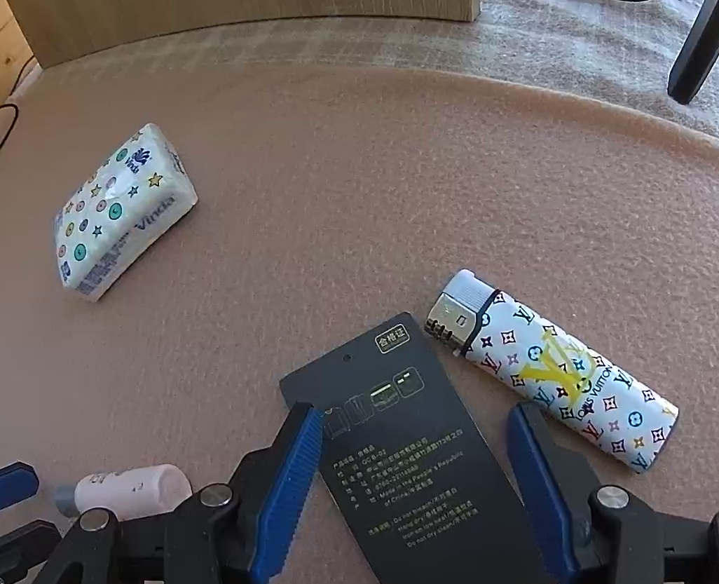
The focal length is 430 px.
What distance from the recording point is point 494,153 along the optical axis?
0.154 metres

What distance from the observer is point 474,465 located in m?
0.113

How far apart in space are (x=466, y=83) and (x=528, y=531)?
170 mm

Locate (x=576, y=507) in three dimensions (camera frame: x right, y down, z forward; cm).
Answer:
(4.1, 4.2, 6.9)

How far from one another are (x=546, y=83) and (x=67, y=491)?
10.68 inches

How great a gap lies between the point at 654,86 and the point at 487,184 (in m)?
0.104

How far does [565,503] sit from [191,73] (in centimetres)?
29.4

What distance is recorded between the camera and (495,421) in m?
0.119

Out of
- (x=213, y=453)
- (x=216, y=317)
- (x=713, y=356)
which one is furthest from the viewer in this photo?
(x=216, y=317)

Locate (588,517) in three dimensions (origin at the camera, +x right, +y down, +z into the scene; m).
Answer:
(0.042, 0.043, 0.066)

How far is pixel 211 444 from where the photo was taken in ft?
0.466

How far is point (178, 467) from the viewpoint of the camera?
0.142 meters

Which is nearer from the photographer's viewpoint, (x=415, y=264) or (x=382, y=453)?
(x=382, y=453)

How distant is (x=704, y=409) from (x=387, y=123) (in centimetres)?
16.2

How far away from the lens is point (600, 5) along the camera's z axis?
178 millimetres

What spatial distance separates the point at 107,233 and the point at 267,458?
0.422ft

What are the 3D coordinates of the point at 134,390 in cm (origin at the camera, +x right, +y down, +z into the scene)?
(-9.5, 4.0, 16.0)

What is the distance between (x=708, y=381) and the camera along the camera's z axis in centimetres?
10.2

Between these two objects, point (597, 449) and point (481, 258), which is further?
point (481, 258)

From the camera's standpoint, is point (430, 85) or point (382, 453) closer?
point (382, 453)

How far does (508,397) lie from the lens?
0.121 m

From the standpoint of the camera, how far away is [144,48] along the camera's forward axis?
0.292 meters

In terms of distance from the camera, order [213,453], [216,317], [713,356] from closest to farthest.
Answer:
[713,356], [213,453], [216,317]
